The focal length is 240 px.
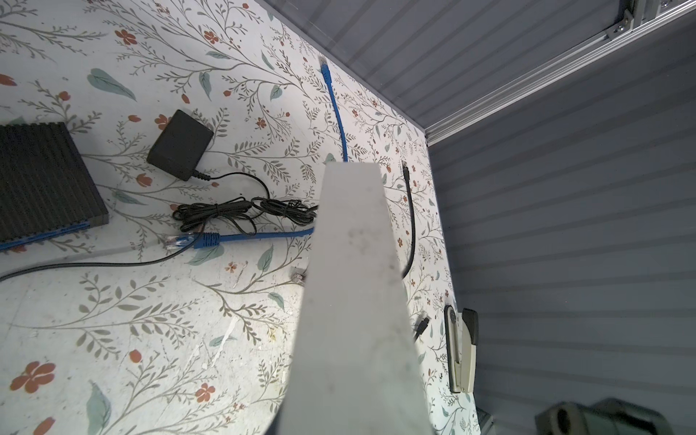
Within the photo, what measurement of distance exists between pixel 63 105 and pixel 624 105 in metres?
0.851

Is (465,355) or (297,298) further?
(465,355)

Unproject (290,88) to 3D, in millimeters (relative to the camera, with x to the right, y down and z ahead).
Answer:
(-88, -185, 373)

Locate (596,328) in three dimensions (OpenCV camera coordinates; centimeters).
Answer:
(49.4, 20.5, 48.4)

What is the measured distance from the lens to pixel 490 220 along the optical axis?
640 millimetres

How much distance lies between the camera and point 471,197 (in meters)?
0.680

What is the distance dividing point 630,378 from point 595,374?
4.6cm

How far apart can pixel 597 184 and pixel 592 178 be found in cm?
1.4

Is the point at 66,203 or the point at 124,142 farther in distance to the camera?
the point at 124,142

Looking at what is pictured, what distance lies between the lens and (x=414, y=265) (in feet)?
1.654

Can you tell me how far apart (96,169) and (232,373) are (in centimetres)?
19.9

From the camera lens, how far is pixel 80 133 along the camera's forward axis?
0.194 meters

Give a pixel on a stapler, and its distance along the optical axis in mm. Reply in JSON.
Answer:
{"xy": [461, 350], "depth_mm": 501}

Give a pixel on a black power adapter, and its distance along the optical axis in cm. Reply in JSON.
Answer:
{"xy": [180, 149], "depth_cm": 22.0}

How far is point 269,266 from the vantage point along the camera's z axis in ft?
0.921

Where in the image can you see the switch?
[41,180]

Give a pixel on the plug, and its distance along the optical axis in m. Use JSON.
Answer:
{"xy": [177, 241], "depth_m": 0.214}

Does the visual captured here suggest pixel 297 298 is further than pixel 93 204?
Yes

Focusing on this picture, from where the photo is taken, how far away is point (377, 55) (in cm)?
52.4

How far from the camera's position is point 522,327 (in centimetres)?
56.6

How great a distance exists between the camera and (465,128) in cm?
71.8
